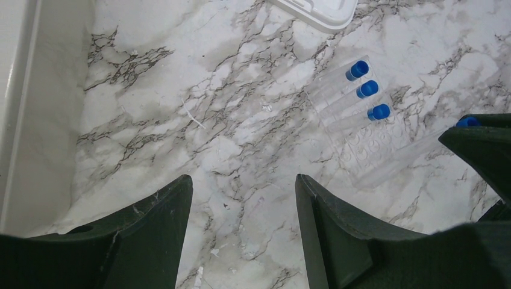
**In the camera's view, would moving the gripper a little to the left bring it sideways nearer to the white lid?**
No

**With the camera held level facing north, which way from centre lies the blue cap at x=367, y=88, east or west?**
East

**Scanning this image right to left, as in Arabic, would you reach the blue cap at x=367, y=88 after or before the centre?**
Before

